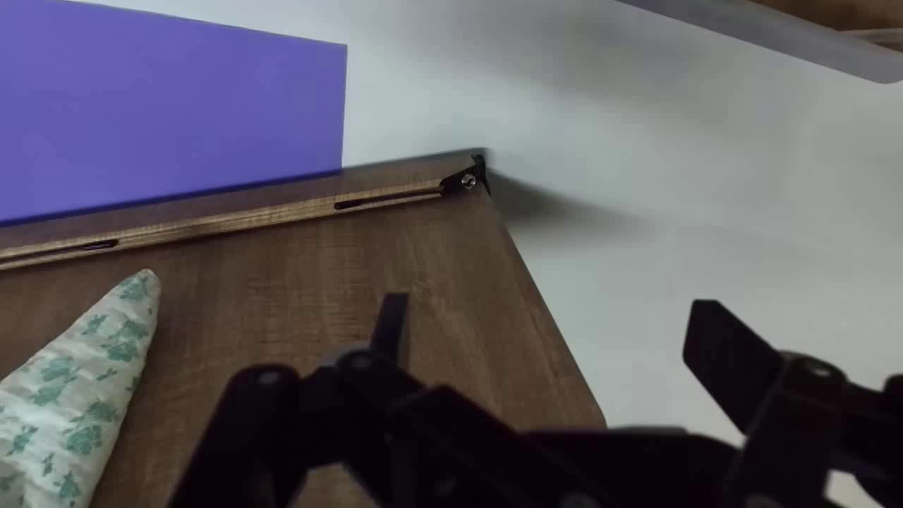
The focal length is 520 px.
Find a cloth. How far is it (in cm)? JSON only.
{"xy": [77, 401], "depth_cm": 25.8}
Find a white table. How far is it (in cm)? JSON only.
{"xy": [635, 190], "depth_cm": 50.0}
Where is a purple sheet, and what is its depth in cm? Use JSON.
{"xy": [177, 106], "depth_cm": 38.9}
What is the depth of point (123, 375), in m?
0.275
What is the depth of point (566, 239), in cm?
50.5
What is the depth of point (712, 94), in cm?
47.6
